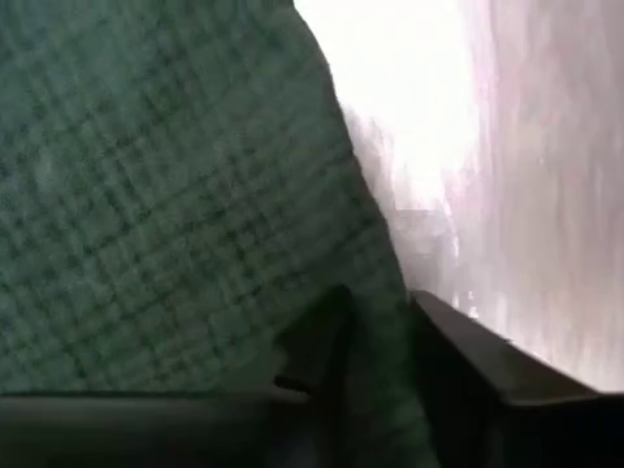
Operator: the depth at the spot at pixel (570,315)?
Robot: The camera is 99 mm from the spot at pixel (570,315).
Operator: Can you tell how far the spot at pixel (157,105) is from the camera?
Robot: It's 97 mm away.
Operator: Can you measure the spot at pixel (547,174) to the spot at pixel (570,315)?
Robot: Just about 35 mm.
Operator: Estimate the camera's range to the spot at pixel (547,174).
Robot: Depth: 93 mm.
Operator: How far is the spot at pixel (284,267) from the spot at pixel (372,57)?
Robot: Straight line: 51 mm.
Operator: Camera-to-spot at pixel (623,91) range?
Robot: Roughly 89 mm from the viewpoint.
